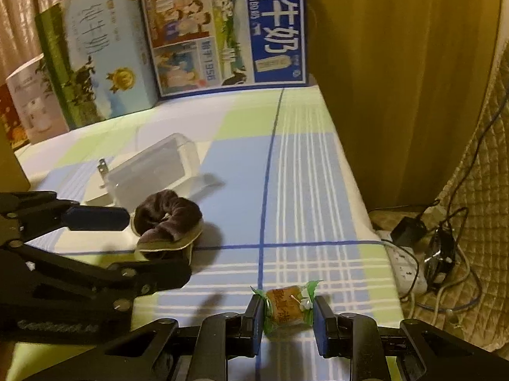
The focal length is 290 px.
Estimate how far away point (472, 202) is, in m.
0.59
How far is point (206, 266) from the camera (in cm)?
21.2
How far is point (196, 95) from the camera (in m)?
0.47
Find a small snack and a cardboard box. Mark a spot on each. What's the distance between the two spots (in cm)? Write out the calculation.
Small snack: pixel (289, 305), depth ~ 13.9 cm
Cardboard box: pixel (91, 36), depth ~ 32.4 cm
Gap in the image plane ~ 50.6 cm
Depth gap = 32.4 - 13.9 = 18.5 cm
Straight-line distance = sqrt(gap in the image plane**2 + depth gap**2) = sqrt(50.6**2 + 18.5**2) = 53.9 cm
